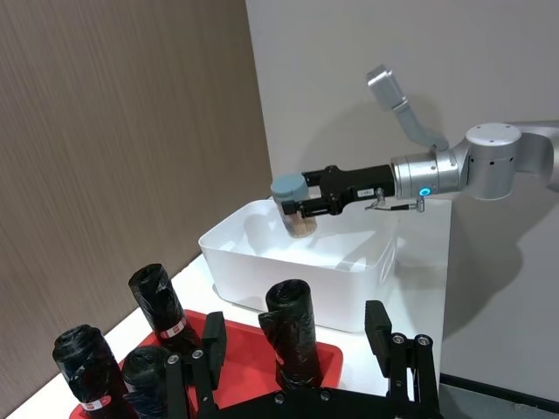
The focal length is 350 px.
* **farther-by the spot at pixel x=498, y=346 vs the spot at pixel x=277, y=373:** 0.649 meters
* **the spot at pixel x=489, y=316 depth (from camera):** 0.984 meters
* **distance from camera to the spot at pixel x=384, y=256:** 0.489 meters
* **the spot at pixel x=282, y=123 camera distance:** 0.963 meters
* **the spot at pixel x=31, y=359 depth (from camera):** 0.462 meters
* **camera-to-spot at pixel x=387, y=258 distance:** 0.515 meters
